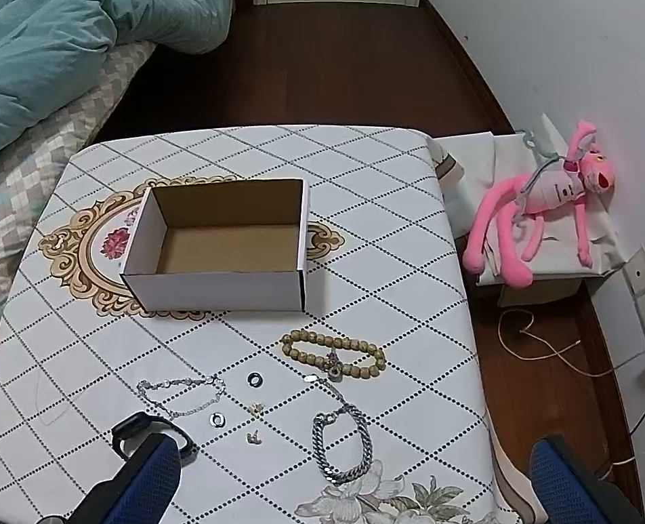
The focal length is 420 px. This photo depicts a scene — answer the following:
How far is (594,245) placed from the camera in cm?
77.2

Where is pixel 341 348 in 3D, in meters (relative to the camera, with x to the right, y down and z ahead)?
(0.018, 0.083, 0.398)

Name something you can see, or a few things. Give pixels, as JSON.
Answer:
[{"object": "wooden bead bracelet", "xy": [335, 357]}, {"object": "chunky silver chain bracelet", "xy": [342, 444]}]

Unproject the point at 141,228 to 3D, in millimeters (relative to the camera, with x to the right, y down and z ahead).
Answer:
(-190, -39, 411)

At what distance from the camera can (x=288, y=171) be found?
0.54 m

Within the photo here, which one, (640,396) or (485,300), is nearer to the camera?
(640,396)

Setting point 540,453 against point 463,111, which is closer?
point 540,453

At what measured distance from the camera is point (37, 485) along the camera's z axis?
30.4 cm

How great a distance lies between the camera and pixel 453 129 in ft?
4.43

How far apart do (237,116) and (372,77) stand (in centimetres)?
55.2

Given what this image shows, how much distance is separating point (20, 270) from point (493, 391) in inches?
34.91

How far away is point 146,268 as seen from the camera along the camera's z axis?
421mm

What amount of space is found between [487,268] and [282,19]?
1801 mm

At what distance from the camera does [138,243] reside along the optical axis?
1.319ft

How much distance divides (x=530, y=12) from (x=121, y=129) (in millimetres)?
1410

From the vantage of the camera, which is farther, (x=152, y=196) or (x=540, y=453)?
(x=152, y=196)

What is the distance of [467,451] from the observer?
333 mm

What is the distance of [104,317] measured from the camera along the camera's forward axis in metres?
0.42
